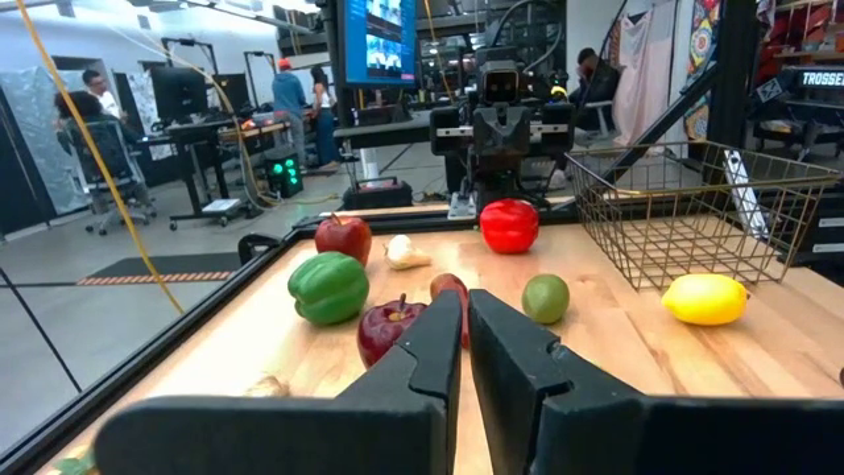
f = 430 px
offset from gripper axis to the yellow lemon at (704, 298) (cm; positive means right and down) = 26, 13
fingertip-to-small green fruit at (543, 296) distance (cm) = 35
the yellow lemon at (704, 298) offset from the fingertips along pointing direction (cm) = 27
